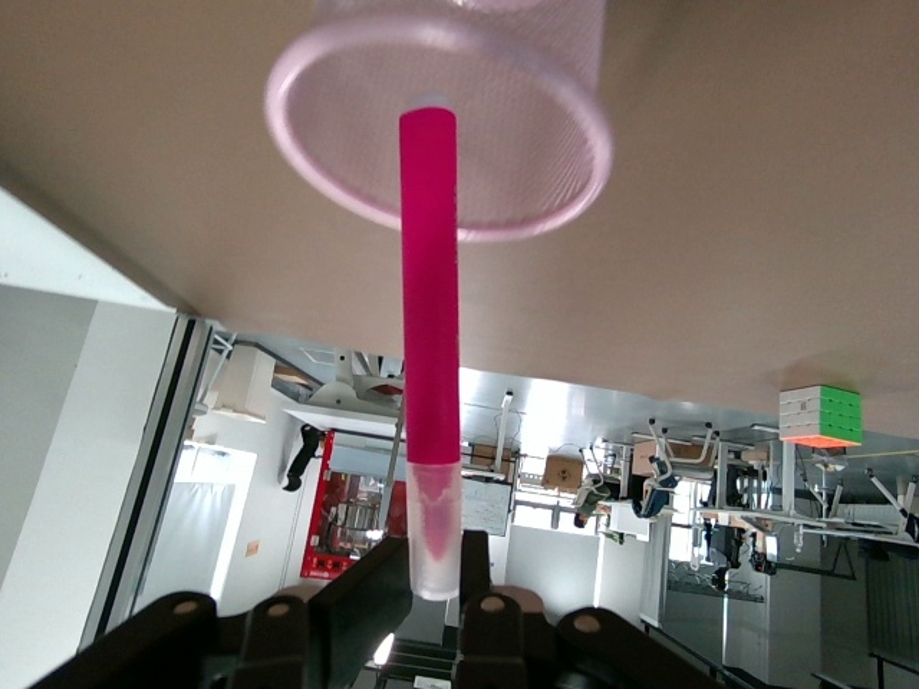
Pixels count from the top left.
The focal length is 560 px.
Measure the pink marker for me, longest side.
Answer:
Approximately 122 millimetres
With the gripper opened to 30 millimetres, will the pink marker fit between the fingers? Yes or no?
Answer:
Yes
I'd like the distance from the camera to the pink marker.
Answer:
Approximately 135 millimetres
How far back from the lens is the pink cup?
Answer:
Approximately 136 millimetres
